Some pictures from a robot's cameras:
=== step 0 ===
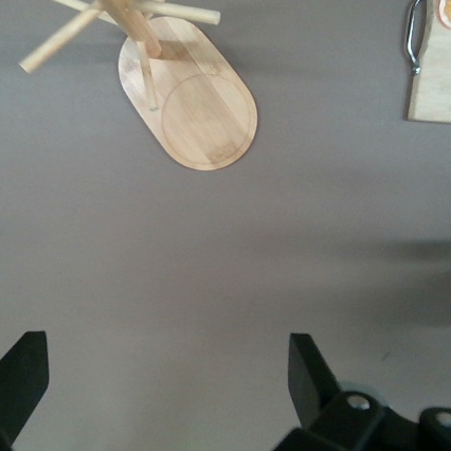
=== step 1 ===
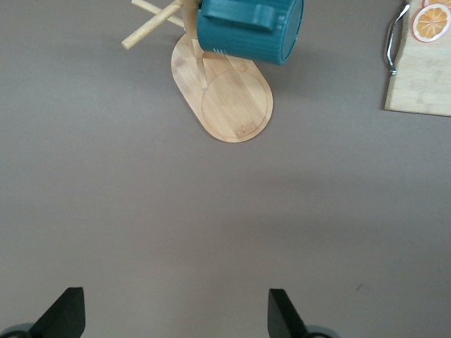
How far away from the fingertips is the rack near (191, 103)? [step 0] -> roughly 43.7cm
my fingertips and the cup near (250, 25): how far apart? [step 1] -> It's 27.5cm.
